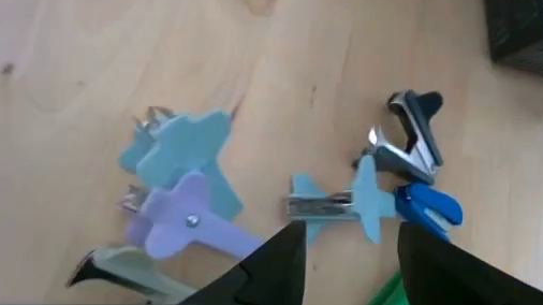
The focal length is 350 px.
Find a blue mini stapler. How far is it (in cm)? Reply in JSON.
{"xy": [428, 207], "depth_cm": 19.3}
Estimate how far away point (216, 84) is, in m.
0.171
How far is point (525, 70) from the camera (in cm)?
26.9
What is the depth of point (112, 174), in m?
0.146
